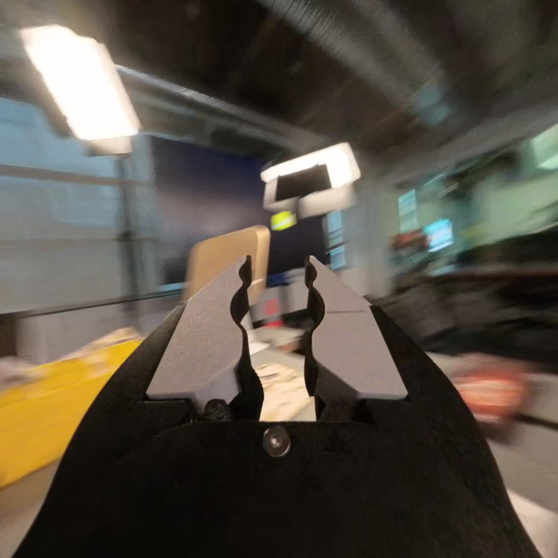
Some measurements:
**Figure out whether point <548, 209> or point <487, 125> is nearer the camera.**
Point <487, 125>

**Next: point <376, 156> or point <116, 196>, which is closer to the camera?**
Point <116, 196>

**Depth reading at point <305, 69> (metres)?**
2.63 meters

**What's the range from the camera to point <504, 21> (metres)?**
2.08 meters

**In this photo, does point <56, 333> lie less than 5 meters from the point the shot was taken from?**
Yes

